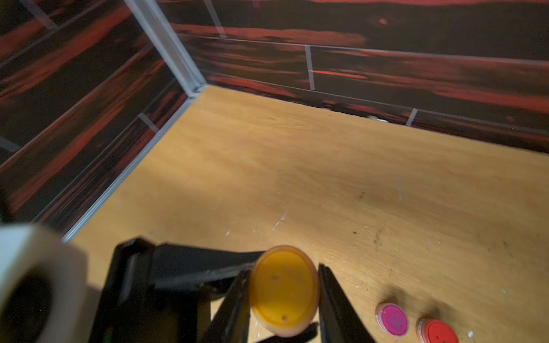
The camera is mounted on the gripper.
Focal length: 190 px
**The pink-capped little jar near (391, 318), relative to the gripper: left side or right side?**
right

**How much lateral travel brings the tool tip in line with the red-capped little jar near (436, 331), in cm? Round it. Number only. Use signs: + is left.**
-19

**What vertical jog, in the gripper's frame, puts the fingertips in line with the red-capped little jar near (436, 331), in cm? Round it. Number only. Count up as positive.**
-17

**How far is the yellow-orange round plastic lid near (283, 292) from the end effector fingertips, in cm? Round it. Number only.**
1

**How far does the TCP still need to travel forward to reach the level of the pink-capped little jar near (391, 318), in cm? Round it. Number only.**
8

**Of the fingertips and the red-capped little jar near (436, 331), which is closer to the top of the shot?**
the fingertips

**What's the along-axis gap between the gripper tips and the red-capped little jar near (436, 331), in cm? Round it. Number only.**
6

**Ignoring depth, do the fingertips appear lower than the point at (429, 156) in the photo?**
yes

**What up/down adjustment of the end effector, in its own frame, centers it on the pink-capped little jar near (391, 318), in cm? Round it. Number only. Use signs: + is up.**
-18

